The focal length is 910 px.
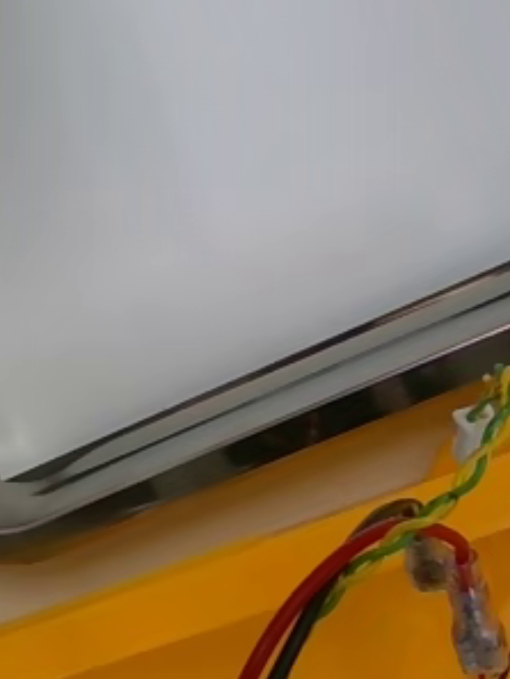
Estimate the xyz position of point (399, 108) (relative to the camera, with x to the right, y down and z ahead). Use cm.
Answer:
(3.8, -6.0, 25.3)

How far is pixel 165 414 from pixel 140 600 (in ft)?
0.231

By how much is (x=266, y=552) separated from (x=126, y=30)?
14.6 cm

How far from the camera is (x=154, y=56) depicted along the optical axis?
0.257 m

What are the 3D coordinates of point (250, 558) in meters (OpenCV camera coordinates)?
(-0.001, 0.051, 0.204)

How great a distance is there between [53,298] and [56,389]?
27 millimetres

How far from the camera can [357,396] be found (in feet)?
0.768

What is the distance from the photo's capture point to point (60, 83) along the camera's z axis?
260 millimetres

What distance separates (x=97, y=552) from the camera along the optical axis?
27.9 cm

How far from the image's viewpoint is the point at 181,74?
0.257 metres

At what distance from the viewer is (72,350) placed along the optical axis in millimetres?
267

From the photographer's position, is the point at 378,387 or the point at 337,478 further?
the point at 337,478

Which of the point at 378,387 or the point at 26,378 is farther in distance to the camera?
the point at 26,378

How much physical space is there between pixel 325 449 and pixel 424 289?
54 millimetres

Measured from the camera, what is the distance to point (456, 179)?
253mm

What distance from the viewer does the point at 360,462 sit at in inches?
10.60

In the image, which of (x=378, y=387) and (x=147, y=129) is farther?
(x=147, y=129)

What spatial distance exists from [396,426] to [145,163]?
0.340 ft

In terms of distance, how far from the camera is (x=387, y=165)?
0.834 ft

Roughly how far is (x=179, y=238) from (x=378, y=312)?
0.059 meters

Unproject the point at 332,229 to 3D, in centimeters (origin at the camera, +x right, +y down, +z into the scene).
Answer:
(2.1, -2.9, 25.7)
